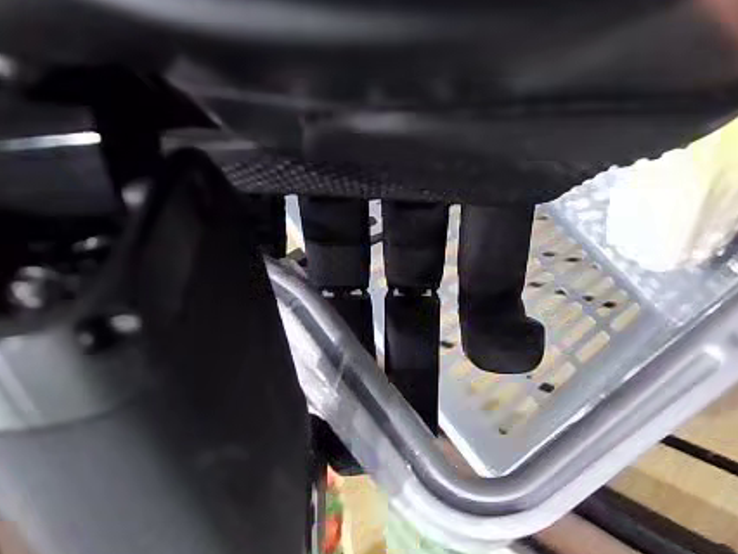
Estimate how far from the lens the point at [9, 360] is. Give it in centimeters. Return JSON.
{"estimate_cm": 4.4}
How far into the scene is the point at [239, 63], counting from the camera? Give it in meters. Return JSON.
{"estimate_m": 0.046}
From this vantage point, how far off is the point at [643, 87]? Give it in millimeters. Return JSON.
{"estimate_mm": 50}
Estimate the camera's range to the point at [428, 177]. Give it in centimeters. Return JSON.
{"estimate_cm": 7.0}
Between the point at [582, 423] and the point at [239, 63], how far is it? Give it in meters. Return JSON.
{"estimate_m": 0.098}
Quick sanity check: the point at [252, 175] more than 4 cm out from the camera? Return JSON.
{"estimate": true}
